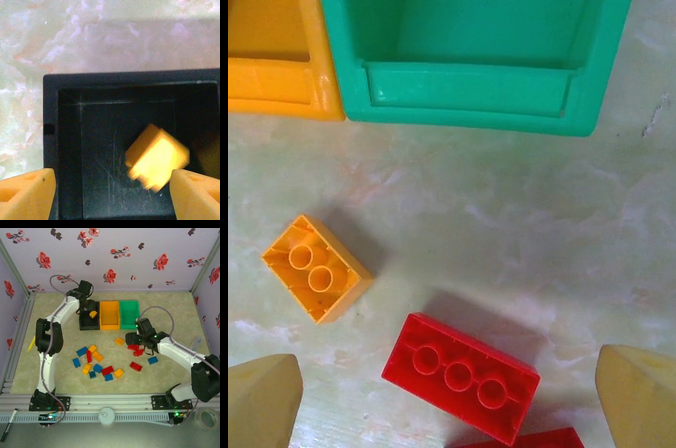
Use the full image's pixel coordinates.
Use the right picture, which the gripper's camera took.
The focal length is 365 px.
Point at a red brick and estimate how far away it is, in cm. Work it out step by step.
Position in the image: (461, 373)
Opposite edges: (396, 342), (527, 411)
Apparent size = sqrt((527 - 396)**2 + (411 - 342)**2) = 148 px
Physical size ~ 6.4 cm
Distance from the camera = focal length * physical size / apparent size = 365 * 6.4 / 148 = 15.8 cm
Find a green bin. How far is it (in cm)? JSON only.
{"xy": [475, 85], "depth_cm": 16.3}
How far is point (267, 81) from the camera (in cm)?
18.2
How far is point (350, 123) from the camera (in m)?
0.217
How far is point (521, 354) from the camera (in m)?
0.179
